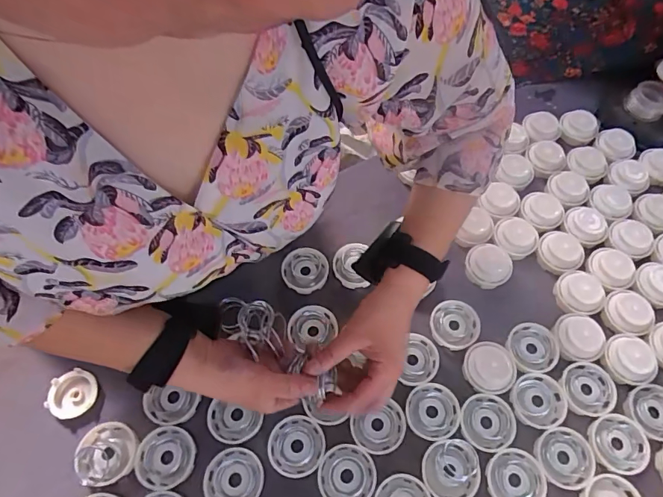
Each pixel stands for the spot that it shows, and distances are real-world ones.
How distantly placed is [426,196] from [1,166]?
0.312 m

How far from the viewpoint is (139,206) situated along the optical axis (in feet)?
0.892

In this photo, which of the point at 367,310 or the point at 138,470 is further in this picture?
the point at 138,470

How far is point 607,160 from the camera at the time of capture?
650mm

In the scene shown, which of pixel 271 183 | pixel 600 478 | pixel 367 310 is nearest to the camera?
pixel 271 183

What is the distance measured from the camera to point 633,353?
1.635 feet

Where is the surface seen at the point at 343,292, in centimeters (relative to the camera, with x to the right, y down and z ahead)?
(1.7, 5.8, 58.6)

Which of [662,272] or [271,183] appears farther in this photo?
[662,272]

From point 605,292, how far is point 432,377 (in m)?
0.254

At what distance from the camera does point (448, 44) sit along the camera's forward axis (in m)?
0.301

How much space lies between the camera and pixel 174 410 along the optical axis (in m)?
0.512

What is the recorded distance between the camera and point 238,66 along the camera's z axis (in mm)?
250

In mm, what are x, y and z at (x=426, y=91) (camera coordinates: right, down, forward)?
(71, -117, 325)

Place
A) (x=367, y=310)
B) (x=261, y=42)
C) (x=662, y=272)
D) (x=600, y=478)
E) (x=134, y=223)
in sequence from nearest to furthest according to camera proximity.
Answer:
(x=261, y=42)
(x=134, y=223)
(x=367, y=310)
(x=600, y=478)
(x=662, y=272)

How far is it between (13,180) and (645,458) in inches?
24.01

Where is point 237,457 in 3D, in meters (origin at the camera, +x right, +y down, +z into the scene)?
(-0.102, 0.228, 0.485)

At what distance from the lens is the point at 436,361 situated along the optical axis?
52.8 centimetres

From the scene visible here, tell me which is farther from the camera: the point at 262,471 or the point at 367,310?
the point at 262,471

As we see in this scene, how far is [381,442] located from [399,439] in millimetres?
21

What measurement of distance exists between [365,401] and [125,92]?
286 millimetres

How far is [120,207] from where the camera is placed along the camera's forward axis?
0.268 meters

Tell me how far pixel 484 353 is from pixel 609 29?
560 millimetres

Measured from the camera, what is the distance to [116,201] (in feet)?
0.867
